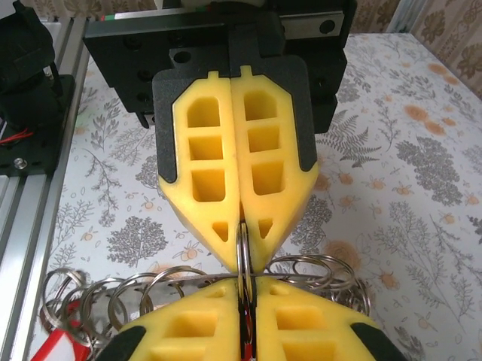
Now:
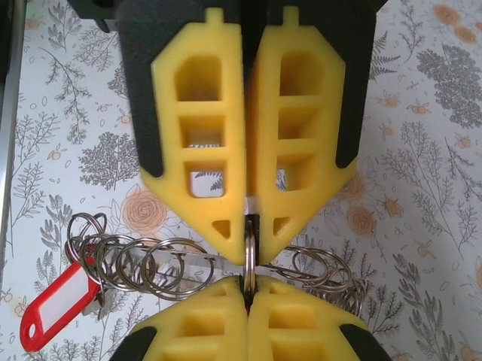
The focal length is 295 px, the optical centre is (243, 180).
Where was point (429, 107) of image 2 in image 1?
[412, 189]
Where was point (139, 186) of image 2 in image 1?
[158, 263]
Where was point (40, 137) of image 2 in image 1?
[76, 221]
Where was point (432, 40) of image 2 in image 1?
[407, 133]
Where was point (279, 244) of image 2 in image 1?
moved
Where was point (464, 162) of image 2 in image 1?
[450, 236]
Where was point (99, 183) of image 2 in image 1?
[123, 261]
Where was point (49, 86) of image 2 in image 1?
[87, 178]
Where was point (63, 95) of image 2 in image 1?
[98, 185]
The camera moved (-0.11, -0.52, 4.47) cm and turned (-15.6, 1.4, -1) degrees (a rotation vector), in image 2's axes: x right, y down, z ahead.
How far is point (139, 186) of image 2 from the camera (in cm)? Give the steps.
Match in image 1: (158, 263)
Lens distortion: small
Corrected for the turn = (158, 263) rotated by (15.6, -1.4, 1) degrees = (153, 179)
Parallax in x = 153 - 139 = 14 px
Pixels from centre = 153 - 243 = -90 px
Depth = (focal length * move right - pixels from centre * move ahead) / parallax = (295 * (-0.11) - (-90) * 4.47) / 14 = (-32.45 - (-402.3)) / 14 = 369.85 / 14 = 26.4 cm
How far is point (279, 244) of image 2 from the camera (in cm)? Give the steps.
Match in image 1: it moved, so can't triangulate
Depth ≈ 8.1 cm
